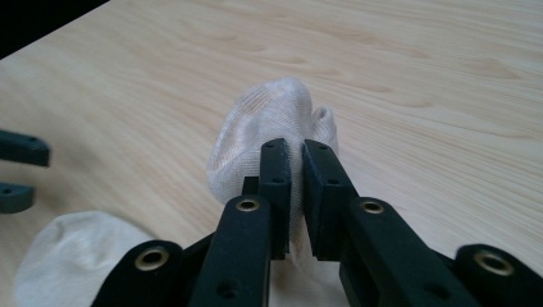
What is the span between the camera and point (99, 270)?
16.9 cm

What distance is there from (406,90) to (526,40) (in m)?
0.13

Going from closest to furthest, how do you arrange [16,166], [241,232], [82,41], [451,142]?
1. [241,232]
2. [451,142]
3. [16,166]
4. [82,41]

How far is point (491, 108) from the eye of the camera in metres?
0.21

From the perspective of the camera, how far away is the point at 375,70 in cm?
24.7

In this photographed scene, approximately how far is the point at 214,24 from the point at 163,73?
95mm

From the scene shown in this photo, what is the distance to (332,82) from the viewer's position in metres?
0.24

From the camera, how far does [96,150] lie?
23.3 cm

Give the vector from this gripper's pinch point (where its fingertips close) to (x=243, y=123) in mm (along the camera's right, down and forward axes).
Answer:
(-22, -21, 19)

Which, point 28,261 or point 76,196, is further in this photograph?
point 76,196

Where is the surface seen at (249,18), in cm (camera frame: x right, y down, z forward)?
(-2.6, -16.0, 32.9)

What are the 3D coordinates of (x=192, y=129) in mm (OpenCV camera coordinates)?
(-65, -20, 233)

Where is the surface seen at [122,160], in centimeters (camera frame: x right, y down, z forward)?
(-11.9, 0.6, 22.2)

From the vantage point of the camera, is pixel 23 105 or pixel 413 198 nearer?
pixel 413 198

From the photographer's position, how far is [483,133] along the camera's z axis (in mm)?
195

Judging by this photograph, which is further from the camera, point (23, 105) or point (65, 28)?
point (65, 28)

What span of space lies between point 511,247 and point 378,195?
72 mm

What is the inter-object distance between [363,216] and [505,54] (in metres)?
0.27

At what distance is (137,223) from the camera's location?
18.7 cm

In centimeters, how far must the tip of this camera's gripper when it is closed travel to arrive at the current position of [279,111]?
2.5

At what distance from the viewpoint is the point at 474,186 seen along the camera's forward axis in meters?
0.17

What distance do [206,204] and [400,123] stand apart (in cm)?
15.3

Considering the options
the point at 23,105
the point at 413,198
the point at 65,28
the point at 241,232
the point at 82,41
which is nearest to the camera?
the point at 241,232

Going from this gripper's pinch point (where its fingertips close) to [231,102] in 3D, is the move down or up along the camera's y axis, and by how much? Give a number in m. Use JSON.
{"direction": "up", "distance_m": 0.051}

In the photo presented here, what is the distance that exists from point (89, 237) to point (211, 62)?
192 mm

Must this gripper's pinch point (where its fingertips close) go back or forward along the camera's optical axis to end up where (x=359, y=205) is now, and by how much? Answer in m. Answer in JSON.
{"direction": "back", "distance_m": 0.043}

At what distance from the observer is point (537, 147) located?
0.601ft
